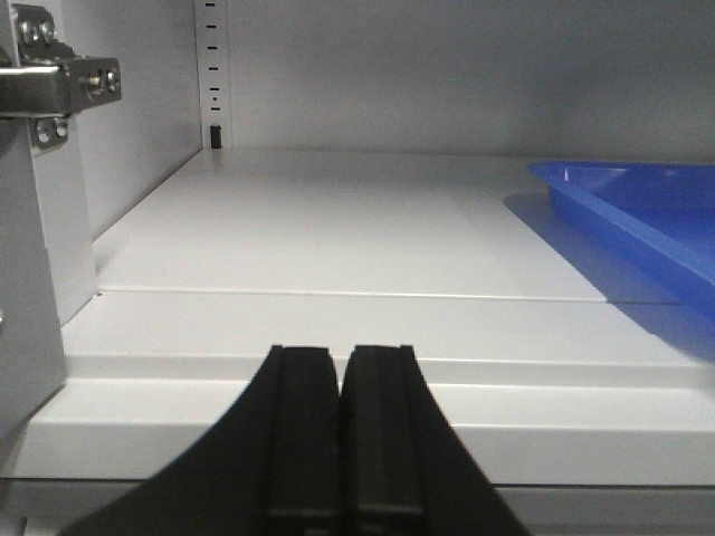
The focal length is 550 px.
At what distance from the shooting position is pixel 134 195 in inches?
14.98

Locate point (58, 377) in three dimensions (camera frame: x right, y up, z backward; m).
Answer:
(-0.096, -0.045, -0.187)

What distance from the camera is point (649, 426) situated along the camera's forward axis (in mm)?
186

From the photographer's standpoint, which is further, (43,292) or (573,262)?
(573,262)

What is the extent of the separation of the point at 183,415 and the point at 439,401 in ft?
0.286

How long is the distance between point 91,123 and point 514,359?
0.814 feet

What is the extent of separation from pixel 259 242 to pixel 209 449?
0.808ft

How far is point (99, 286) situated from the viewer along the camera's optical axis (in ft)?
0.838

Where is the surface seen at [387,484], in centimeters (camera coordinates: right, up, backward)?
(0.6, -3.2, -7.4)

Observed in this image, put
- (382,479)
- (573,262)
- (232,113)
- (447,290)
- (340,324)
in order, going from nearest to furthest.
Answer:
(382,479), (340,324), (447,290), (573,262), (232,113)

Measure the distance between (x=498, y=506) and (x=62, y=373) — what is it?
0.537 ft

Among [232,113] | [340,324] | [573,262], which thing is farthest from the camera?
[232,113]

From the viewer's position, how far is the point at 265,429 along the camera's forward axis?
84 millimetres

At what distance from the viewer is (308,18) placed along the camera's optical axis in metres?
0.557

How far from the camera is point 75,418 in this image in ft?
0.590

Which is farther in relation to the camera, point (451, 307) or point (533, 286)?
point (533, 286)

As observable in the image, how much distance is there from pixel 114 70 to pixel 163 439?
0.133m

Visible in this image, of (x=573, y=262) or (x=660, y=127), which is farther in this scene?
(x=660, y=127)

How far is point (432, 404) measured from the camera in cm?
9.4

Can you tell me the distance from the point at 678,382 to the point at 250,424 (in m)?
0.184

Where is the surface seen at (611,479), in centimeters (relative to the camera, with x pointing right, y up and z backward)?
(9.2, -8.1, -19.2)

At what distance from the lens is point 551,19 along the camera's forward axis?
1.846 feet

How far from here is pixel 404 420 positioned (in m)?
0.088
